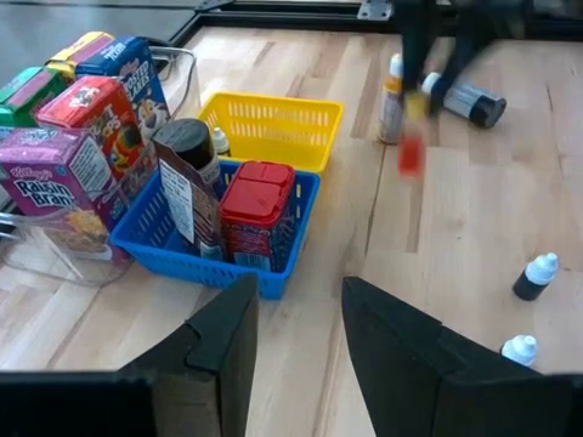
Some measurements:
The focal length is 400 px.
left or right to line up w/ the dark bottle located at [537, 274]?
right
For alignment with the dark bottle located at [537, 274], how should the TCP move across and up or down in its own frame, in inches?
right 7.5 inches; down 3.1 inches
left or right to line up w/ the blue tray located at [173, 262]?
left
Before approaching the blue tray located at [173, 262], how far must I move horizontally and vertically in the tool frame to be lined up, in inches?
left 3.3 inches; down 3.2 inches
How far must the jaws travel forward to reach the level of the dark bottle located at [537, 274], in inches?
roughly 6.3 inches
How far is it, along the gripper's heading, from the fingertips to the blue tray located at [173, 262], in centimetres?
roughly 18.4 centimetres
